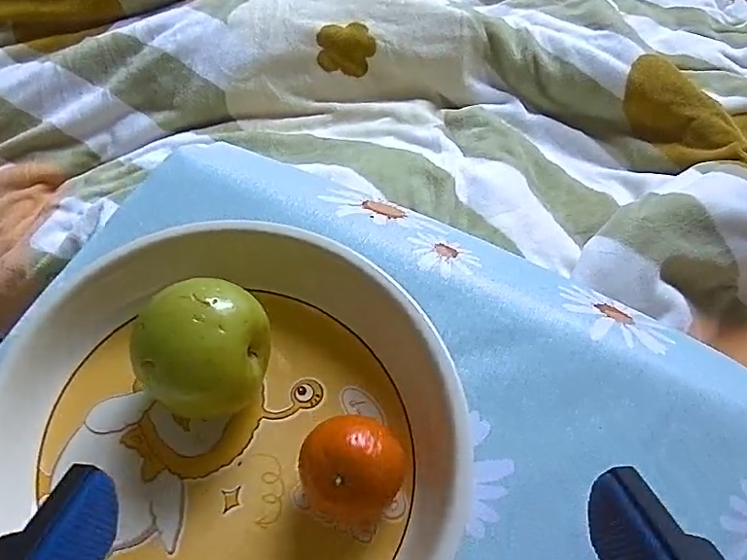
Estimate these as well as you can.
Query: From the camera's view, the green apple at pixel x=201, y=346 is not on which side of the tangerine at pixel x=351, y=468: left or right?
(A) left (B) right
Result: B
Query: To push the green apple at pixel x=201, y=346 away from the tangerine at pixel x=351, y=468, should I put my hand on the right or left side of the green apple at pixel x=201, y=346, as seen from the camera?
(A) right (B) left
Result: A
Query: Suppose the photo is turned upside down. Does the tangerine at pixel x=351, y=468 end up nearer the bottom than the green apple at pixel x=201, y=346?
(A) no (B) yes
Result: A
